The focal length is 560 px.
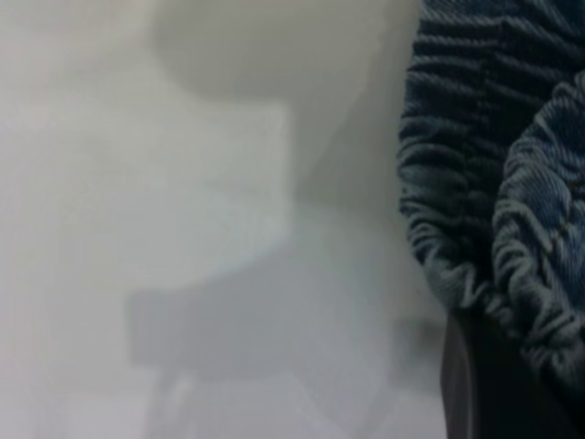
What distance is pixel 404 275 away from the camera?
16.1cm

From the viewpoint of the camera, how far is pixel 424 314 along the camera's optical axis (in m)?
0.16

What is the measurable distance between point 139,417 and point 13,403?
1.38 inches

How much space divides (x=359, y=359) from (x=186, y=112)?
0.09m

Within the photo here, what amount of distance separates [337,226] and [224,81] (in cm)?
4.9

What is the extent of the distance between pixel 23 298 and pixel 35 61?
6.2 centimetres

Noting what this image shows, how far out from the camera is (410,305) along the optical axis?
163 millimetres

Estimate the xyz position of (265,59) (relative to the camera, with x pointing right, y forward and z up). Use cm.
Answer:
(-0.8, 14.3, 4.2)

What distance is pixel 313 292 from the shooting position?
0.16 meters

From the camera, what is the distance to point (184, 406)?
0.548 feet

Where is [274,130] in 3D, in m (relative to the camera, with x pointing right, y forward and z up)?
(-0.006, 0.149, 0.026)

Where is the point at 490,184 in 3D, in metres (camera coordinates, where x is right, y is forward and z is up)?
(0.048, 0.141, 0.010)

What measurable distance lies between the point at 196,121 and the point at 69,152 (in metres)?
0.03

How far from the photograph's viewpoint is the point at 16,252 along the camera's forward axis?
5.90 inches

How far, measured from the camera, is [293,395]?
6.63 inches

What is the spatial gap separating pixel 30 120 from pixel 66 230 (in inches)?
1.17

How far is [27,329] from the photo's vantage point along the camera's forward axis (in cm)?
15.5

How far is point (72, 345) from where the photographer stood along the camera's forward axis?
0.16m
